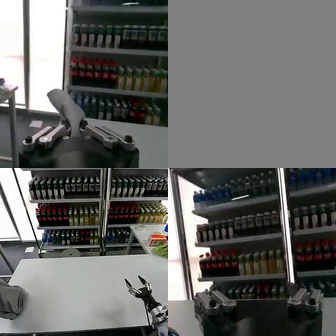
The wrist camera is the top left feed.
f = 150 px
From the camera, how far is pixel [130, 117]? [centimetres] Around 147.3 cm
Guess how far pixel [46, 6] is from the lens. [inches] Around 74.2 in
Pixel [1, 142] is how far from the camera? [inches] Around 61.6 in
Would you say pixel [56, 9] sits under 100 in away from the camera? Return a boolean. True
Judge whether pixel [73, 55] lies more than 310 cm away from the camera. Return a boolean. False
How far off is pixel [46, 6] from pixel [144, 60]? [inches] Around 53.5 in
